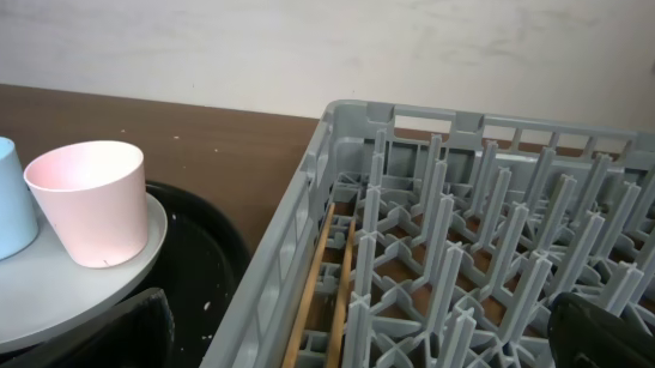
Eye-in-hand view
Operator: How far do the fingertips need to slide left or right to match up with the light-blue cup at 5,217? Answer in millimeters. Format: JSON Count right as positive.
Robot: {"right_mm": -279}
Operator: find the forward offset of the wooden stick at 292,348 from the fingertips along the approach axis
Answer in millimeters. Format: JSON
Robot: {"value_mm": 106}
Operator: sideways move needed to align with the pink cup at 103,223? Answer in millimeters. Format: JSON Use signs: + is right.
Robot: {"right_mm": -188}
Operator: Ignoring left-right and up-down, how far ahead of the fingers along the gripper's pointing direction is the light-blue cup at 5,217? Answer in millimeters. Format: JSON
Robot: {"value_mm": 188}
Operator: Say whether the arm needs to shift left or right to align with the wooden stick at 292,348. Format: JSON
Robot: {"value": "left"}
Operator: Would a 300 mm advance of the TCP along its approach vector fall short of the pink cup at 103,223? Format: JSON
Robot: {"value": false}
